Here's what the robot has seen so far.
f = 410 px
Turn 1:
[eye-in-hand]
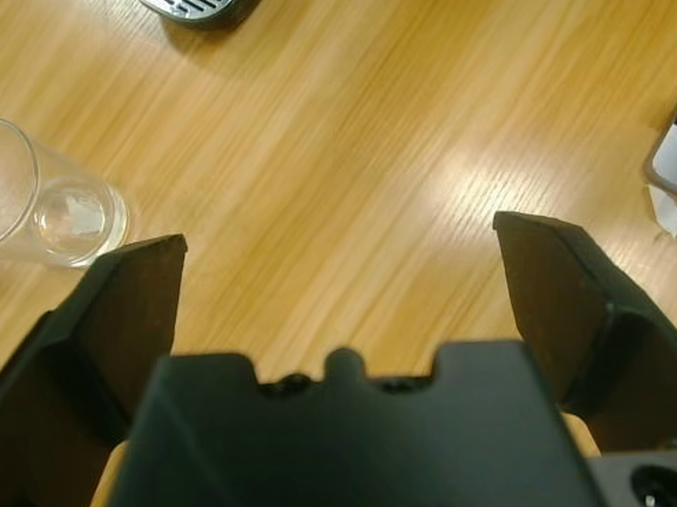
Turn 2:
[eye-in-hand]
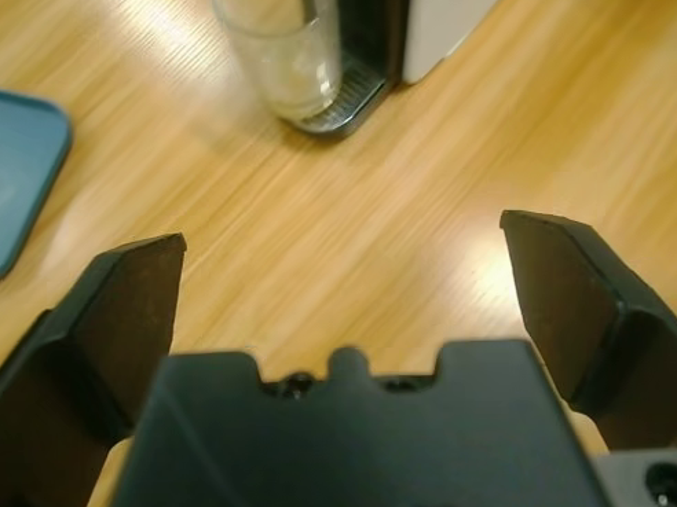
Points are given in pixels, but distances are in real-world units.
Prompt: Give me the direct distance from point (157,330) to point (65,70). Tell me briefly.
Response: About 38.0 centimetres apart.

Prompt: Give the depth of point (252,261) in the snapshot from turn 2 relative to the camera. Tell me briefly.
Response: 31.0 centimetres or so.

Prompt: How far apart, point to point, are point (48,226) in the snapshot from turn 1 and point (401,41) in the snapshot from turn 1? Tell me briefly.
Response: Just about 24.9 centimetres.

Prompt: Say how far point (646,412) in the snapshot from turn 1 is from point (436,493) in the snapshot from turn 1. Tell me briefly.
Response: About 5.3 centimetres apart.

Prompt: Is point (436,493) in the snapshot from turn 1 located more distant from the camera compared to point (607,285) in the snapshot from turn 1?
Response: No.

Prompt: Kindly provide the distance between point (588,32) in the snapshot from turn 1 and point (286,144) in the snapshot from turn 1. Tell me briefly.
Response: Straight line: 22.0 centimetres.

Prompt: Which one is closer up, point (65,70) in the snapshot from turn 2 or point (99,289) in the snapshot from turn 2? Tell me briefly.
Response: Point (99,289) in the snapshot from turn 2 sits closer.

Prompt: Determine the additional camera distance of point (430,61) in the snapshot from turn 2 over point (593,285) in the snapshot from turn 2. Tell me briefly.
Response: 24.9 centimetres more distance.

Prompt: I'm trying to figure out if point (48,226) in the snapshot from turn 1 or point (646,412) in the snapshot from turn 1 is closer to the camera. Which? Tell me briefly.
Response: Point (646,412) in the snapshot from turn 1 is closest.

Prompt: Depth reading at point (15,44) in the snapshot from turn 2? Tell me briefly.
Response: Approximately 38.3 centimetres.

